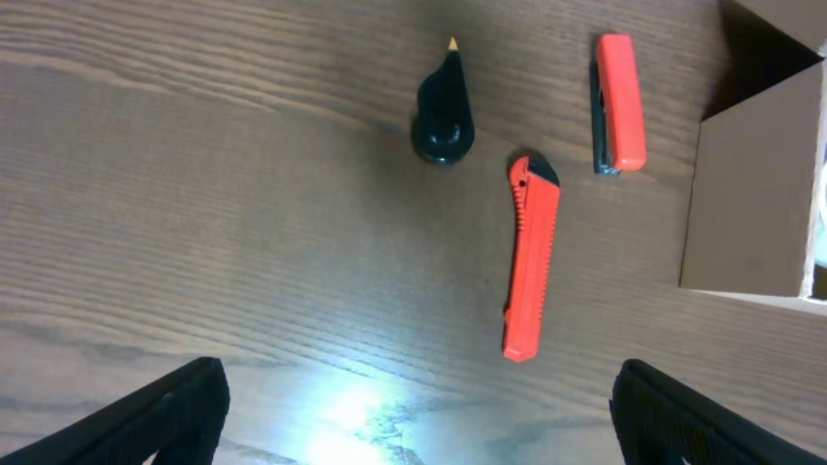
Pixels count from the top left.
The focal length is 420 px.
### One statement says the box at (x=763, y=141) is right of the image centre; another says it is left. Which should be rejected, the second or the first?
the second

### With x growing to the right, is centre_x minus the box at (x=763, y=141)'s x less than zero?
yes

